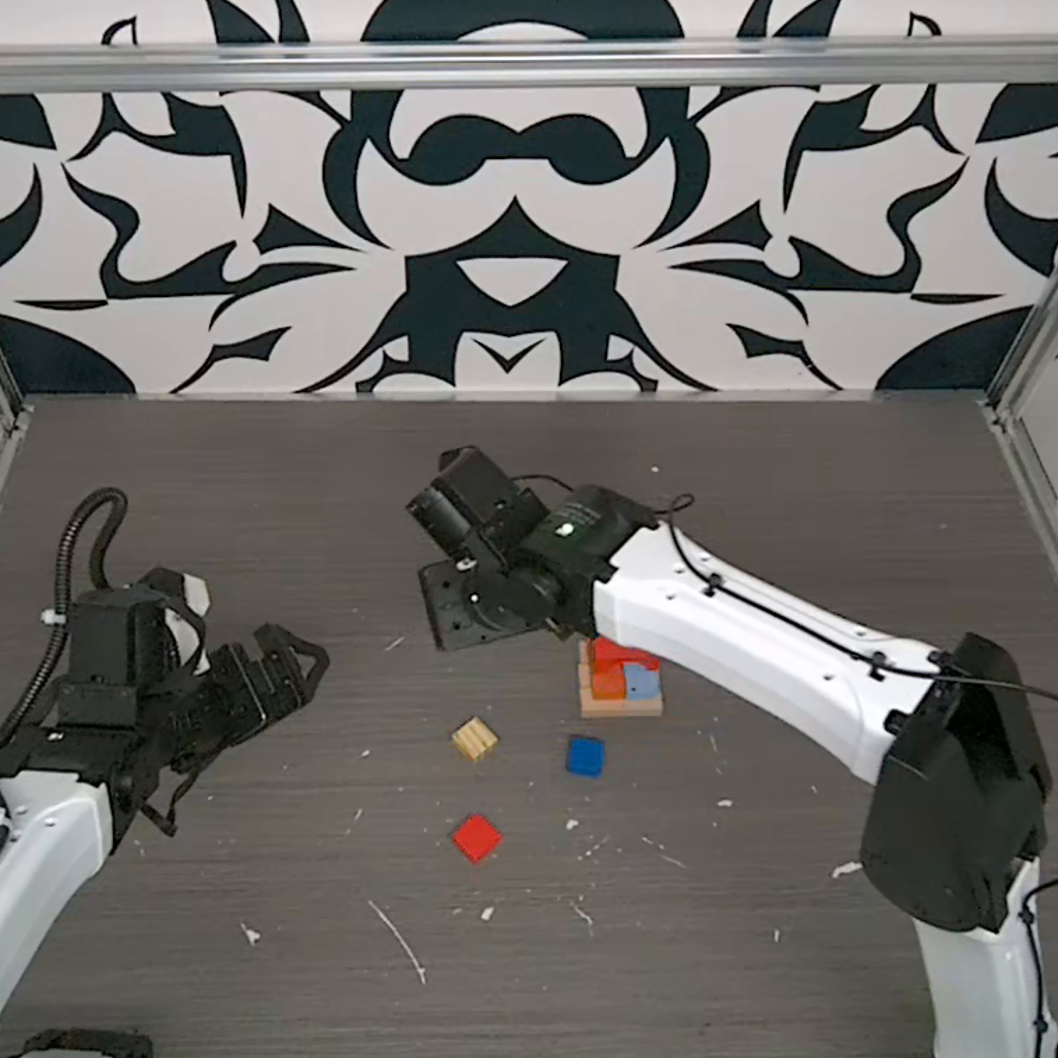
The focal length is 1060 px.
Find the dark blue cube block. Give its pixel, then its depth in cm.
(591, 757), 94.9 cm
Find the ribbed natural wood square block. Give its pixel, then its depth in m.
(473, 737), 0.947 m
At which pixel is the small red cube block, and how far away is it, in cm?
(476, 838), 89.6 cm
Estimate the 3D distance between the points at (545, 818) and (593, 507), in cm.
38.6
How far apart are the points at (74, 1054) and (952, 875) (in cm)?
50.7
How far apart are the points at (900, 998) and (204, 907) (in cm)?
55.7
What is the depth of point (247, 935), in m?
0.85
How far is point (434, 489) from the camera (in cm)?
68.6
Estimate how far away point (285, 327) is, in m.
1.21
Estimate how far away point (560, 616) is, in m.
0.64
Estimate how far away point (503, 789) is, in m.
0.93
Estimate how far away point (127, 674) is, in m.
0.68
